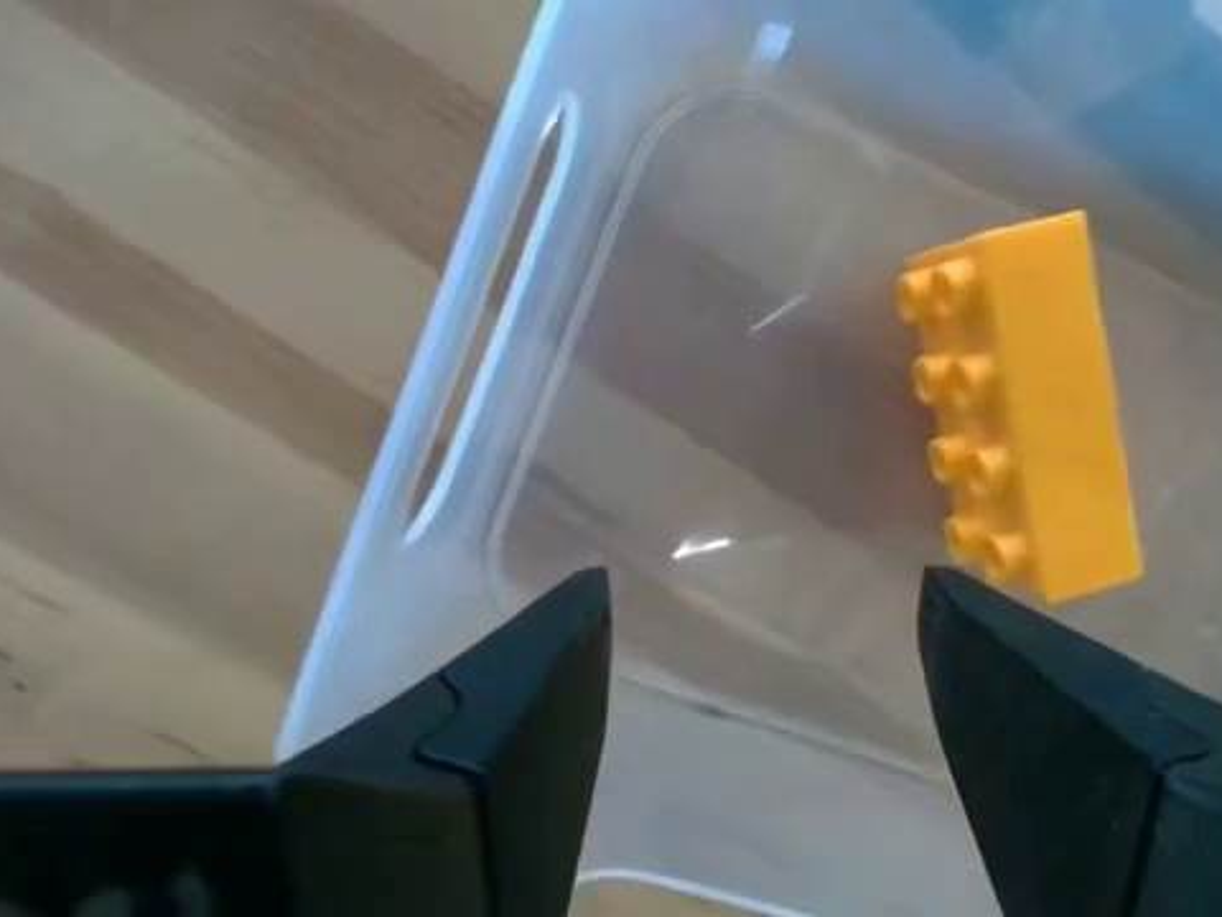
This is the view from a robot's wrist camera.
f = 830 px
From one end to the other, the yellow block is roughly 6.4 cm.
The real-world width of the yellow block is close to 3.3 cm.
Looking through the camera, the yellow block is about 13.7 cm away.
